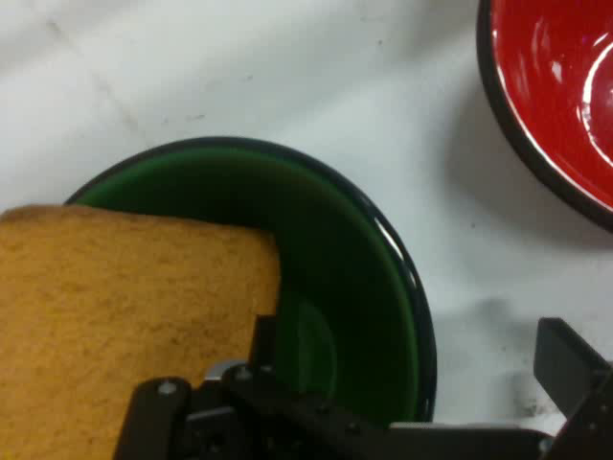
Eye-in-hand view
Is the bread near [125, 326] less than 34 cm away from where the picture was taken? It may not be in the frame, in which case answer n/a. yes
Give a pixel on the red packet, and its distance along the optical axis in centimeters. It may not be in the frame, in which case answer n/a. n/a
